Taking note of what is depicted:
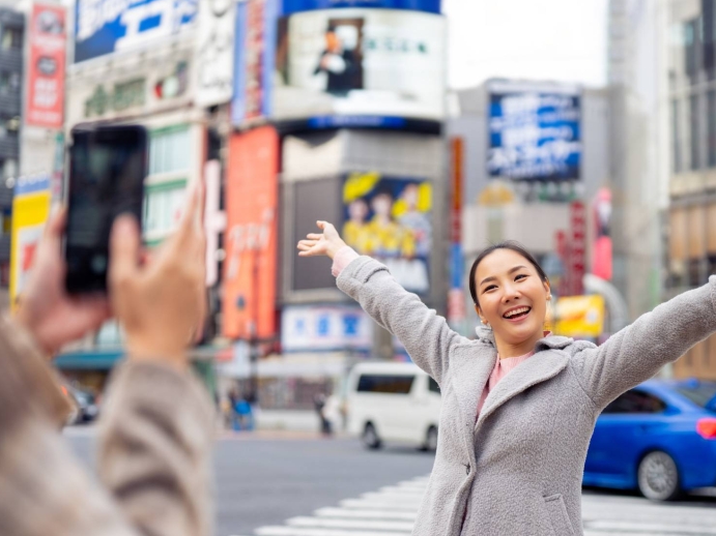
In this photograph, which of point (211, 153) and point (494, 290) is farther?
point (211, 153)

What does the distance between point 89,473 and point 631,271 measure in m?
62.0

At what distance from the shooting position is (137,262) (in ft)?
3.80

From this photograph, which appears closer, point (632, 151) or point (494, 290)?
point (494, 290)

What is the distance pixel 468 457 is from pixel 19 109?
11.9 feet

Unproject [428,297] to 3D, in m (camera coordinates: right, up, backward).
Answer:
(3.61, -1.51, -51.32)

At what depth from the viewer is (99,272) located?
1.16 meters

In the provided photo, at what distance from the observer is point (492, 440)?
2.85 meters

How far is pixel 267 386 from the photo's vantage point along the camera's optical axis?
4869 cm

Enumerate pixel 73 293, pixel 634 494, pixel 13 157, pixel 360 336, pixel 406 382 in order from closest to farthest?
pixel 73 293, pixel 13 157, pixel 634 494, pixel 406 382, pixel 360 336

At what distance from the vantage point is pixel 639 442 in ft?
41.4

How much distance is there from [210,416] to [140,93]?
6000 centimetres

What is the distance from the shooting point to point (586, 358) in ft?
9.62

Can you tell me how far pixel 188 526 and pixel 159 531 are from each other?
1.7 inches

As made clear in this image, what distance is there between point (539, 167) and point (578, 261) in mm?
9494

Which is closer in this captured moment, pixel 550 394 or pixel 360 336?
pixel 550 394

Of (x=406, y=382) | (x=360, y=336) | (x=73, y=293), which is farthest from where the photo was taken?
(x=360, y=336)

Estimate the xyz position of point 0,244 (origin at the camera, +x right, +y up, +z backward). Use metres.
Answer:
(-0.74, 0.05, -2.10)

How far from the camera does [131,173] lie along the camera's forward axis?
48.4 inches

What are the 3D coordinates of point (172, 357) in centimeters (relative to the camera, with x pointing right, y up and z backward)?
(-22, -10, -118)

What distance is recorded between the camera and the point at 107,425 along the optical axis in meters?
1.13

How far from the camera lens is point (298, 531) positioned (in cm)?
1061

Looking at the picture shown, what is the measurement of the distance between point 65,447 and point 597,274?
1869 inches
